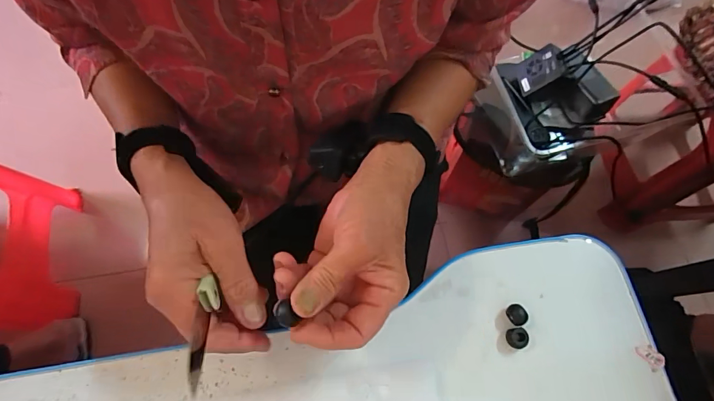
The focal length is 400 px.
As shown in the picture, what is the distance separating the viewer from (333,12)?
0.27m

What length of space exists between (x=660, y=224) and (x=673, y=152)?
0.805 ft

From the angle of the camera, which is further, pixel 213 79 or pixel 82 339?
pixel 82 339

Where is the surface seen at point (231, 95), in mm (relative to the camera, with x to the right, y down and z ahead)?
(-103, -86, 325)

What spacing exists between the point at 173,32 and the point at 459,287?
300mm

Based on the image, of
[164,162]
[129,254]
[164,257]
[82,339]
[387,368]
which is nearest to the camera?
[164,257]

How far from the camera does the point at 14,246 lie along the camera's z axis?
852mm

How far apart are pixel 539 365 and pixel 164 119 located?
1.255 feet

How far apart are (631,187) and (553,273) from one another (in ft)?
2.80

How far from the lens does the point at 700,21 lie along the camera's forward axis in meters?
0.74

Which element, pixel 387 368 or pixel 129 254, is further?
pixel 129 254

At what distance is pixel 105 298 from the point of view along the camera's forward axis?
1026 mm

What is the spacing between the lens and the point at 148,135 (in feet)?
1.03

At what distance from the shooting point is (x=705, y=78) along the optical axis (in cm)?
72.5

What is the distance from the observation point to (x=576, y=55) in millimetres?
731

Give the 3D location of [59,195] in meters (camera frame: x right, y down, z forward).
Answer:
(-0.743, -0.013, 0.989)

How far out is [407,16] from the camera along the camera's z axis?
0.28m

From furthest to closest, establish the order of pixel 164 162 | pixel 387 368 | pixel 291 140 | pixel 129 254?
1. pixel 129 254
2. pixel 291 140
3. pixel 387 368
4. pixel 164 162

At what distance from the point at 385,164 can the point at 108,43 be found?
0.851ft

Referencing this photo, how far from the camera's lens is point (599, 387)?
32.4 cm

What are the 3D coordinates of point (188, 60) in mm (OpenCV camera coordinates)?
(-125, -104, 294)

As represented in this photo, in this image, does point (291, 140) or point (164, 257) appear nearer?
point (164, 257)
